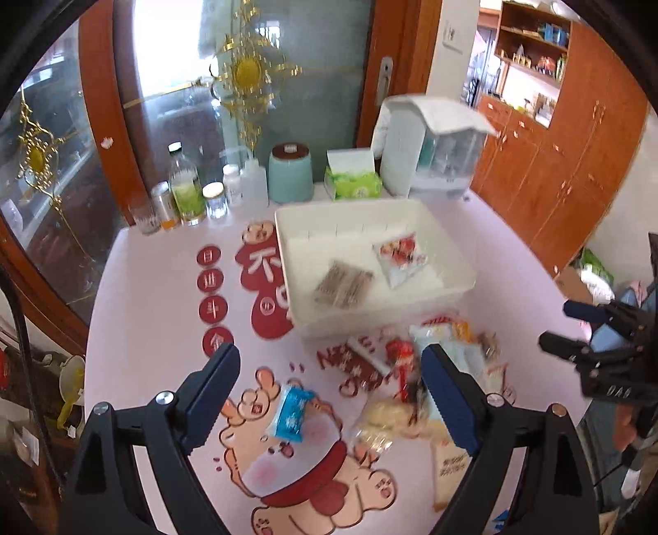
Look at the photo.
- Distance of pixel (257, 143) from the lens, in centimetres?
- 56.0 centimetres
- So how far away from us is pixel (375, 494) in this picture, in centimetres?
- 24.7 centimetres
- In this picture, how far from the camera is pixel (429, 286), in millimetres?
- 470 millimetres
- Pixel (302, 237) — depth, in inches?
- 20.7 inches
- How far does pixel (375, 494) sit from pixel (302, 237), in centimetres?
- 48.7 centimetres
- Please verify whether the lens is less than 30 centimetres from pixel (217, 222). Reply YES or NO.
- NO
